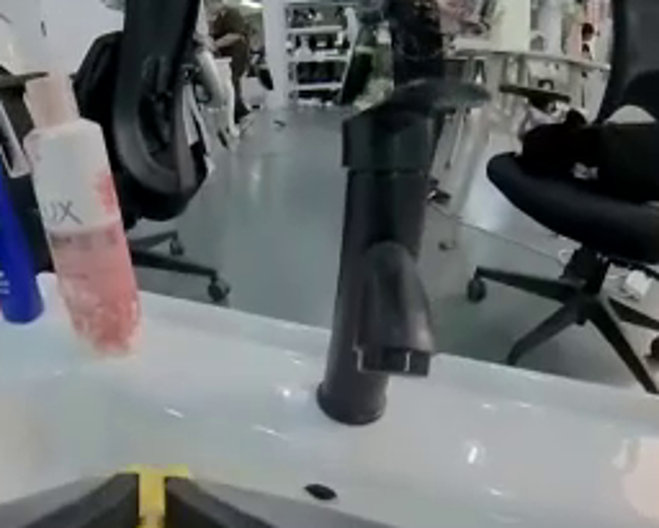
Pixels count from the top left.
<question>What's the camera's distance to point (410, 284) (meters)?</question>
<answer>Approx. 0.165 meters</answer>
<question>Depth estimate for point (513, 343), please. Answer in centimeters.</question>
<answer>Approx. 114.5 centimeters</answer>
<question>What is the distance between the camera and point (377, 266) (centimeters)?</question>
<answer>Approx. 18.0 centimeters</answer>
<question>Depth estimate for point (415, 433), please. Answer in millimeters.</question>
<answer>Approx. 256 millimeters</answer>
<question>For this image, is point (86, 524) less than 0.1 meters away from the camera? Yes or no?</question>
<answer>Yes</answer>
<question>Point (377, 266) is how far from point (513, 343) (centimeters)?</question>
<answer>Approx. 111.0 centimeters</answer>
